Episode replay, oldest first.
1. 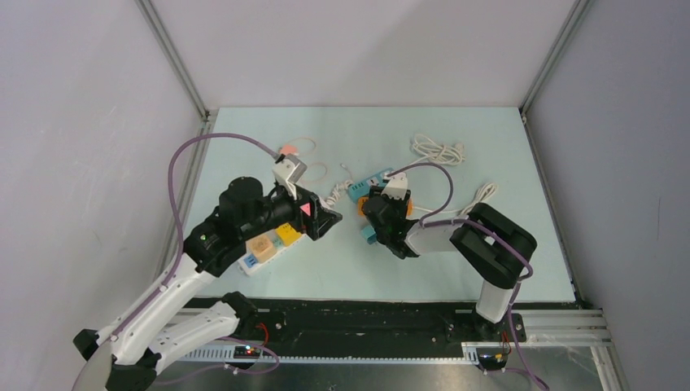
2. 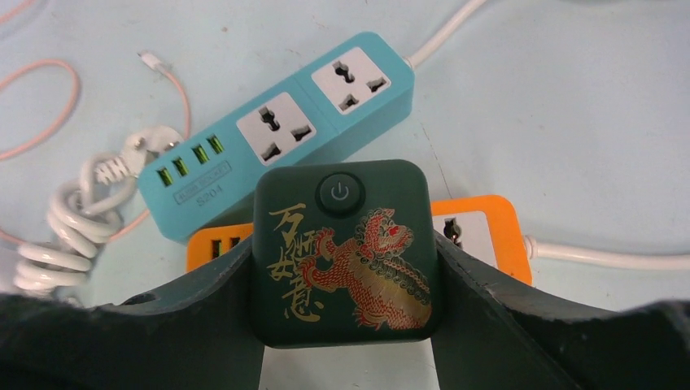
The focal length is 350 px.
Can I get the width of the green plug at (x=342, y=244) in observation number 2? 5.3 cm
